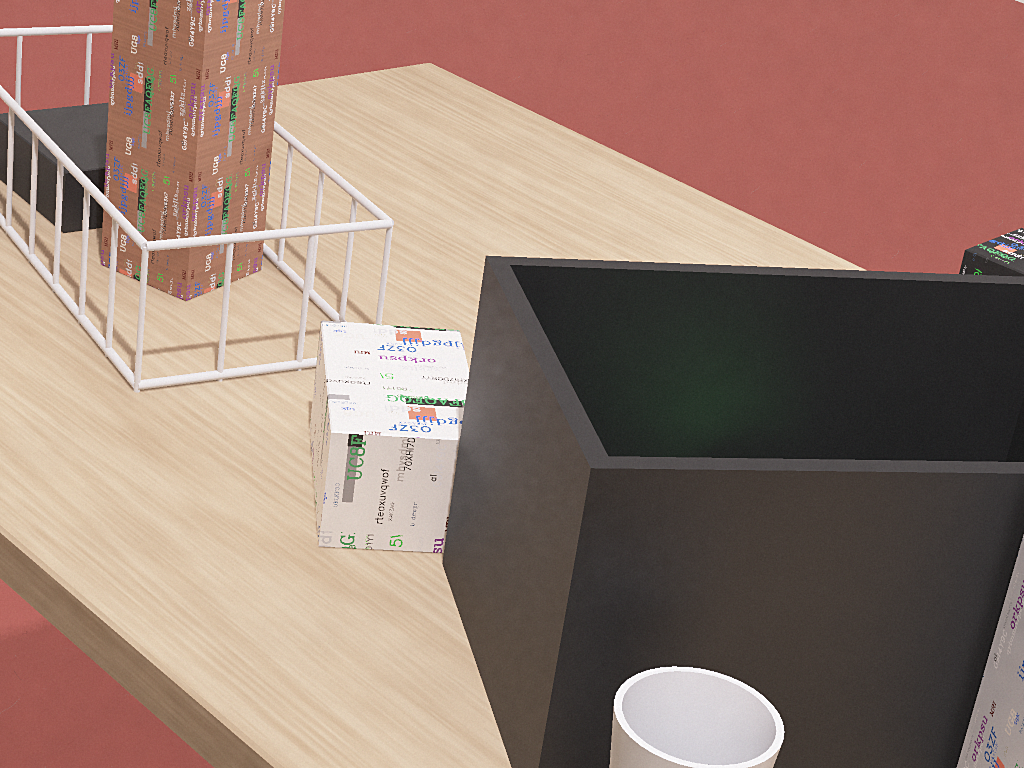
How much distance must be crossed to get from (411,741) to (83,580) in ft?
0.62

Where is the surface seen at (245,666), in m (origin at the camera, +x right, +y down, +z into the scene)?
(-0.121, 0.128, 0.926)

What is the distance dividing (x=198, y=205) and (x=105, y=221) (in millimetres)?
76

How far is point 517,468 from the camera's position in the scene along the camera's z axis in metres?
0.89

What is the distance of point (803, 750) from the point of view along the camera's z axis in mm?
870

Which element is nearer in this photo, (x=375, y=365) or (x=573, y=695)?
(x=573, y=695)

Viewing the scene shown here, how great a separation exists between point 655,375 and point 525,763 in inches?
8.61

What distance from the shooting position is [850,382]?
1018mm

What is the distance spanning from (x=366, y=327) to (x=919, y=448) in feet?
0.99

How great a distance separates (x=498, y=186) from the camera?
1.51 meters

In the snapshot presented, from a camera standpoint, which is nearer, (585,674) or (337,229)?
(585,674)

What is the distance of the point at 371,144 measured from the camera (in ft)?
5.10

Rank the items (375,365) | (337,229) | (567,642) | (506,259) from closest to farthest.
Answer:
(567,642) → (506,259) → (375,365) → (337,229)

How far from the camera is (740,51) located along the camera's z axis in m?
5.11

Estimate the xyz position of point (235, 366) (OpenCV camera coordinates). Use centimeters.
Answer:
(-16.2, -1.0, 119.2)

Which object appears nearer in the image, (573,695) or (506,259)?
(573,695)

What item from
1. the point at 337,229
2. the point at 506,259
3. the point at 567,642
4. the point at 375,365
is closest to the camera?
the point at 567,642

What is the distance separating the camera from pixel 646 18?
5258 millimetres

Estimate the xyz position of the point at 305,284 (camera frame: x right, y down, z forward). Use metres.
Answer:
(-0.119, -0.057, 1.173)

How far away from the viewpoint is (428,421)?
3.342ft

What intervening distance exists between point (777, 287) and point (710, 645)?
220 mm

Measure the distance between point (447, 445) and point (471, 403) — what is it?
42 millimetres

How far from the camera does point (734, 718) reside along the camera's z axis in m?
0.80
